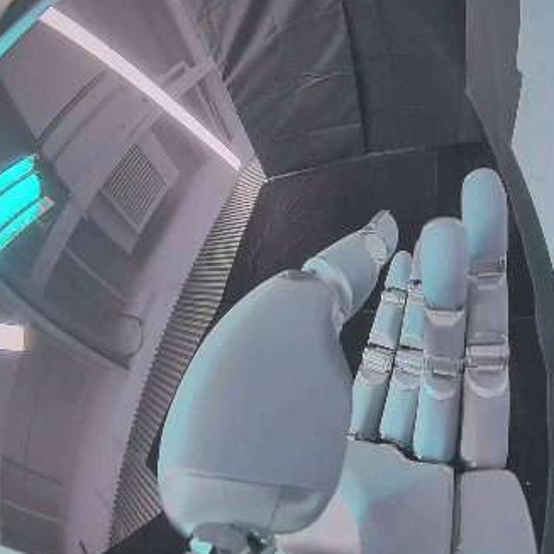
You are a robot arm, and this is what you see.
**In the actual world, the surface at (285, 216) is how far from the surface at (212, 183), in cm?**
121.3 cm.

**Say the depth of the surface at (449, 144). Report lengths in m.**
0.962 m.

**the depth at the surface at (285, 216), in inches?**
54.7 in.

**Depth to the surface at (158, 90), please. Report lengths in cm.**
124.3 cm.

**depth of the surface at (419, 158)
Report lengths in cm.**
102.8 cm.

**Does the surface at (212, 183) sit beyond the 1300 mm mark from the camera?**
Yes.

